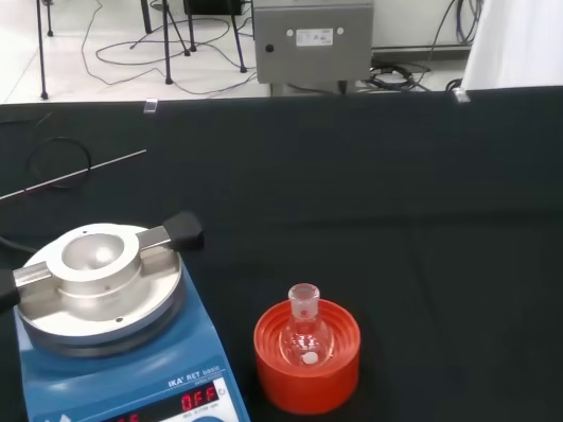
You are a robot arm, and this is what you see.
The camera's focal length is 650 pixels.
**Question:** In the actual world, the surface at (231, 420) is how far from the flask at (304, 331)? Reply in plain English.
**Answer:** Best guess: 3.8 inches.

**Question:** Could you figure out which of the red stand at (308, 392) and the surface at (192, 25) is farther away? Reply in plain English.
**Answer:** The surface at (192, 25) is the more distant one.

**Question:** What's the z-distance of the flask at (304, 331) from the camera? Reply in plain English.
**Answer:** Roughly 22.1 inches from the viewpoint.

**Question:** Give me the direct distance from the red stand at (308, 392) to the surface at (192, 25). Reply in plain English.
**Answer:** It comes to 101.3 inches.

